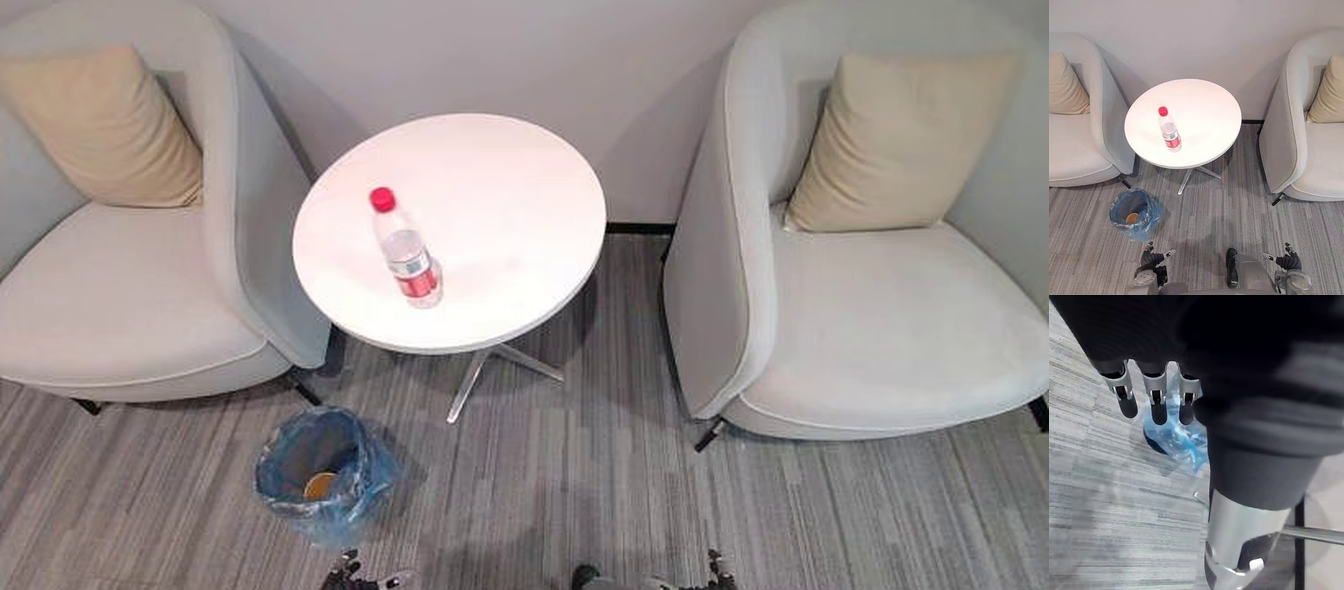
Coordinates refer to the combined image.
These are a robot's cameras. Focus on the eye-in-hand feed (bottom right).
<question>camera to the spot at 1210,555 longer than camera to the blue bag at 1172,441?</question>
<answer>Nope.</answer>
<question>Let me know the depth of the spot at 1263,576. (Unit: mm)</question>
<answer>~834 mm.</answer>
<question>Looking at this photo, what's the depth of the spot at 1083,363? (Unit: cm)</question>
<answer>~58.2 cm.</answer>
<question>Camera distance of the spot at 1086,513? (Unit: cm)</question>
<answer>~52.1 cm.</answer>
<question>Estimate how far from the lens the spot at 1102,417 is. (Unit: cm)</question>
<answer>~58.7 cm.</answer>
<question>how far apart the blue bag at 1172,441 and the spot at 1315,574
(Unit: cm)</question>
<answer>~99.4 cm.</answer>
